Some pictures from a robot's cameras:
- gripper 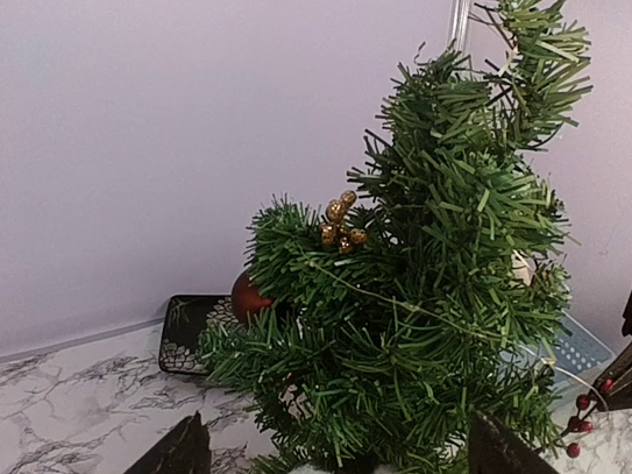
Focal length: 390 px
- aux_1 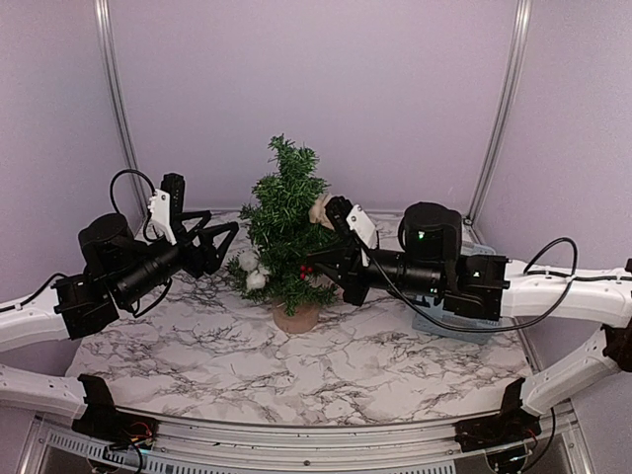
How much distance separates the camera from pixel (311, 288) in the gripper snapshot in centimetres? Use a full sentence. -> From where the picture was taken, pixel (311, 288) in the gripper snapshot is about 18.9 centimetres away.
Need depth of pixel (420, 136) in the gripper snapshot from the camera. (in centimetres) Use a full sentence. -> Pixel (420, 136) in the gripper snapshot sits 17.0 centimetres from the camera.
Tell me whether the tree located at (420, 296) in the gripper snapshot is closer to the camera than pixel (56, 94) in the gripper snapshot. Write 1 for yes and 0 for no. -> 1
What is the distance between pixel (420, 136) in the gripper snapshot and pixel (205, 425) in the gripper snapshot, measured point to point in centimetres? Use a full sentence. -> The distance from pixel (420, 136) in the gripper snapshot to pixel (205, 425) in the gripper snapshot is 43.5 centimetres.
